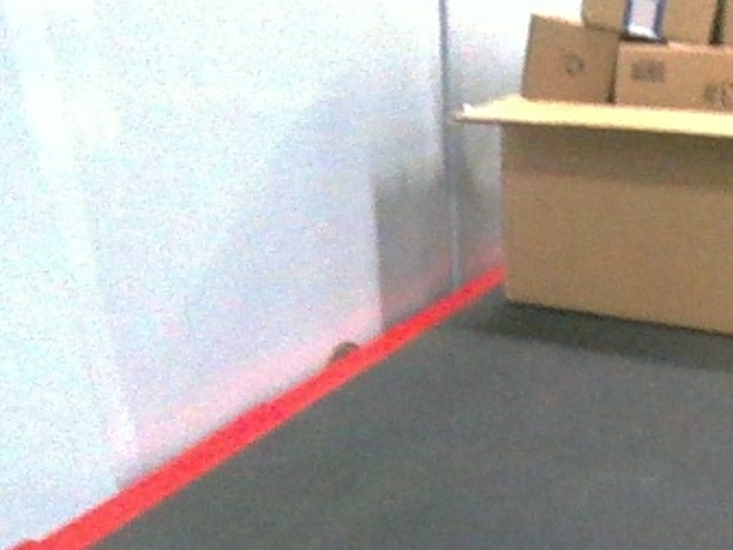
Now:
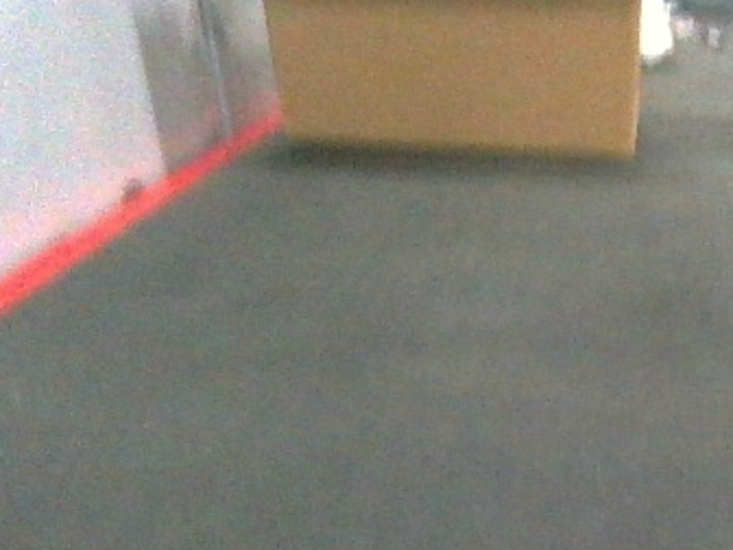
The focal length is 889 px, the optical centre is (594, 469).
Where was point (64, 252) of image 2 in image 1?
[253, 423]
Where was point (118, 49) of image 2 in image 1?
[351, 219]
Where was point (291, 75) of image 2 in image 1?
[518, 240]
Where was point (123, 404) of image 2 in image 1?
out of view
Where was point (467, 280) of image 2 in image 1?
[637, 516]
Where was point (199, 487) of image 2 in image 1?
out of view
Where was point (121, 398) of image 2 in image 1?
out of view
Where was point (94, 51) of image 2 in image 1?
[326, 224]
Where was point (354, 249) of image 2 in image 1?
[528, 454]
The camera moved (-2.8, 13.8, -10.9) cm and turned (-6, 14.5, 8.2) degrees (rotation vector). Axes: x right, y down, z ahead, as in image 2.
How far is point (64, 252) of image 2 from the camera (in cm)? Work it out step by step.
Same point in image 1: (253, 423)
Lens distortion: small
With the camera's turn undone = (253, 423) rotated by (6, -14.5, -8.2) degrees = (-55, 390)
Parallax in y = 390 - 252 = 138 px
Pixels from centre = 390 - 469 = -79 px
Depth = (focal length × move down - pixels from centre × move ahead) / parallax = (889 × 13.8 - (-79) × (-10.9)) / 138 = (12268.2 - 861.1) / 138 = 11407.1 / 138 = 82.7 cm
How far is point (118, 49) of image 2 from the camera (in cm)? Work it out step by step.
Same point in image 1: (351, 219)
Lens distortion: small
With the camera's turn undone = (351, 219) rotated by (6, -14.5, -8.2) degrees = (23, 139)
Parallax in x = 23 - 118 = -95 px
Pixels from centre = 23 - 594 = -571 px
Depth = (focal length × move right - pixels from centre × move ahead) / parallax = (889 × (-2.8) - (-571) × (-10.9)) / (-95) = (-2489.2 - 6223.9) / (-95) = -8713.1 / (-95) = 91.7 cm
